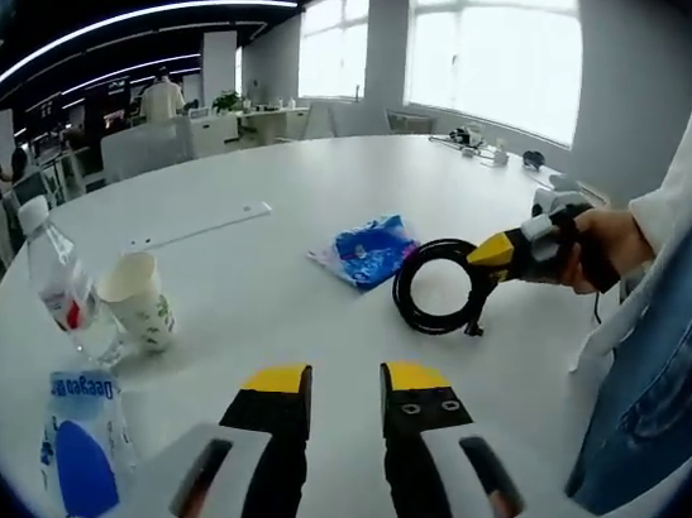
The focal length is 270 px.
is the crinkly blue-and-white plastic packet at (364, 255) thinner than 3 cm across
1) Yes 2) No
2
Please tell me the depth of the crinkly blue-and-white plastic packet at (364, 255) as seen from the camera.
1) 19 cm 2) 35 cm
2
